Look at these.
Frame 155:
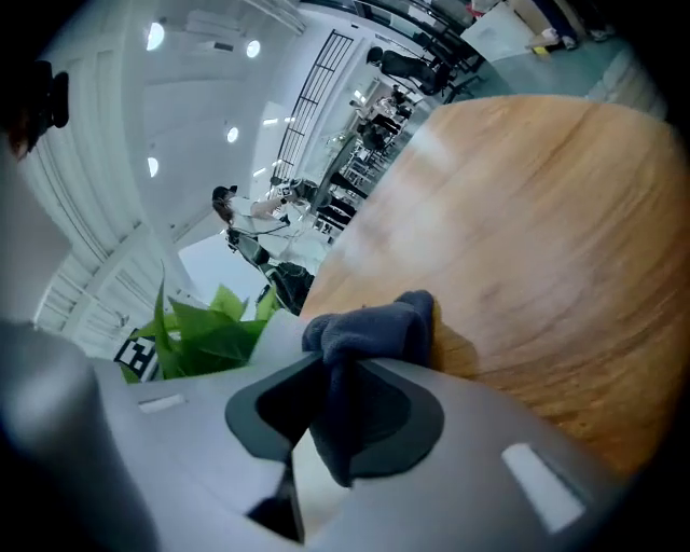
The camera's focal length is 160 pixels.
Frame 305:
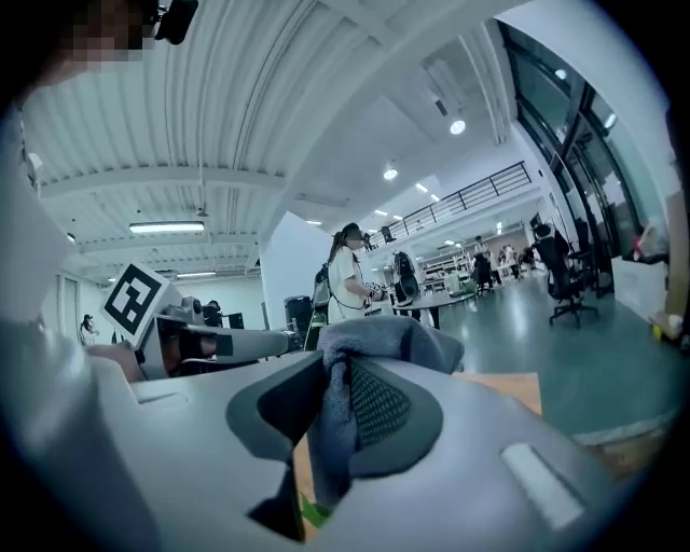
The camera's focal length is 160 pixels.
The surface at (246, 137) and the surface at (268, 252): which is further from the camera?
The surface at (268, 252).

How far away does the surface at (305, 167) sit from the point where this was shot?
164.2 centimetres.

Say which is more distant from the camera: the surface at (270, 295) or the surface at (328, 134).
The surface at (270, 295).

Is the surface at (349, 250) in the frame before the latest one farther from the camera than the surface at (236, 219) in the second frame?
No.

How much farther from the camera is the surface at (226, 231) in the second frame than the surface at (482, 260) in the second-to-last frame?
285.8 centimetres.

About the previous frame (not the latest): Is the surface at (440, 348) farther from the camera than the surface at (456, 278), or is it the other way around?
The surface at (456, 278).

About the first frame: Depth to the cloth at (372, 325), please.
8.5 centimetres.

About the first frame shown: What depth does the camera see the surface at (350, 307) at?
29.1 centimetres.

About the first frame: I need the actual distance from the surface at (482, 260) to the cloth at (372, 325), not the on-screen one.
10.0 centimetres.

